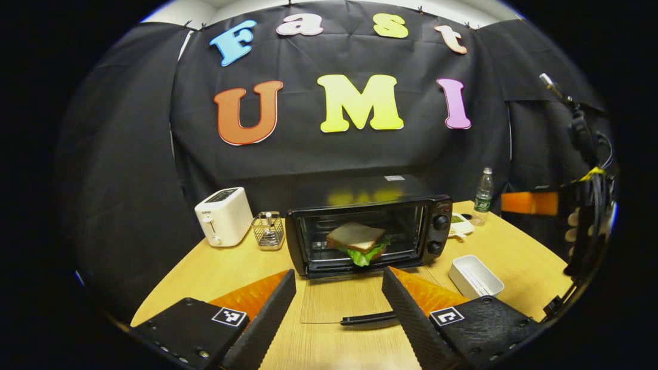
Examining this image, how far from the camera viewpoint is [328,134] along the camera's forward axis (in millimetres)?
684

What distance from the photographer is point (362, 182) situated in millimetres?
468

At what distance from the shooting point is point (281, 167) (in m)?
0.70

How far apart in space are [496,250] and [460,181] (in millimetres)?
473

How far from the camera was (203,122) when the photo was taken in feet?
2.12

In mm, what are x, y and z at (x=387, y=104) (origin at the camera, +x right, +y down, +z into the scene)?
(226, -368, 669)

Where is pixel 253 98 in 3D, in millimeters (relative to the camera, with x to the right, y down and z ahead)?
(-306, -390, 646)

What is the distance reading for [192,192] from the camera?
0.72 meters

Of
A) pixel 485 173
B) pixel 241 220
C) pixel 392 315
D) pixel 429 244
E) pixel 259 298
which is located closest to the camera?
pixel 259 298

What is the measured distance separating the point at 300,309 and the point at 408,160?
669mm

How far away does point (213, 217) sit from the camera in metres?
0.46

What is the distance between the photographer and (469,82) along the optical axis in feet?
1.97

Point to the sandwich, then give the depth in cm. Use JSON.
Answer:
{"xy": [357, 241], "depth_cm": 36.2}

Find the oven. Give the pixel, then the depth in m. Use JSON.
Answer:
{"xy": [373, 225], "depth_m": 0.442}

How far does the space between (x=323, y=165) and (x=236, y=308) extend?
2.109 ft

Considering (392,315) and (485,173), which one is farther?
(485,173)

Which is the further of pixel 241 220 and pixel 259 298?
pixel 241 220

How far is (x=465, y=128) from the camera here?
66.2 cm

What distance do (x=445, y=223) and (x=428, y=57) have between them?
2.859 feet
